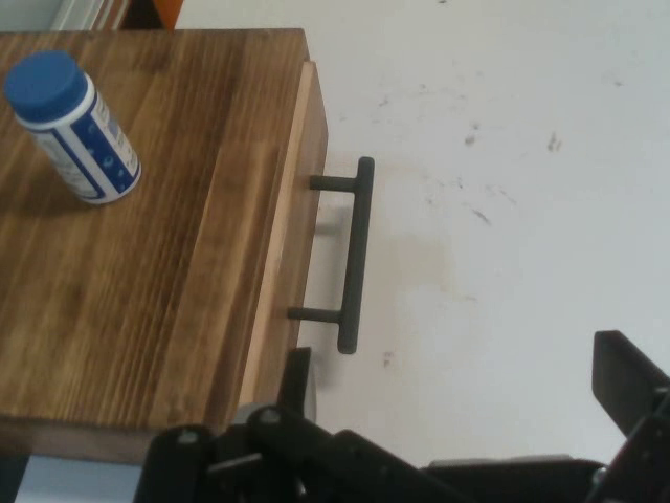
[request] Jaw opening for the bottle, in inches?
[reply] Edge to edge, the bottle spans 2.0 in.
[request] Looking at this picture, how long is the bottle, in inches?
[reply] At its longest, the bottle measures roughly 4.5 in.
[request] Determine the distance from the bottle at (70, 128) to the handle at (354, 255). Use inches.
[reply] The vector from the bottle to the handle has a length of 9.0 in.
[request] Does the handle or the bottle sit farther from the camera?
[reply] From the camera's viewpoint, the farther of the handle and the bottle is the handle.
